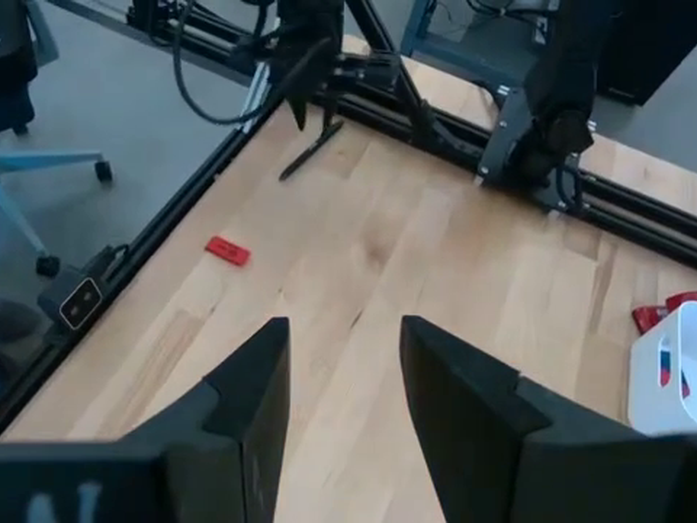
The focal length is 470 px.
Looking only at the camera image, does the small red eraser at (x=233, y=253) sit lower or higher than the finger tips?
In the camera image, the small red eraser at (x=233, y=253) appears higher than the finger tips.

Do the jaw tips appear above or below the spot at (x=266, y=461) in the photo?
The jaw tips appear above the spot at (x=266, y=461) in the photo.

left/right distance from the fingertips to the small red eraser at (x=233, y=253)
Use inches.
Something like 3.8 inches left.

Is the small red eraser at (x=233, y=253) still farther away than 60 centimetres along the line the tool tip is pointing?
No.

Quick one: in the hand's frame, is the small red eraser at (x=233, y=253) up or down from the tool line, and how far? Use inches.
Move the gripper 5.0 inches down.

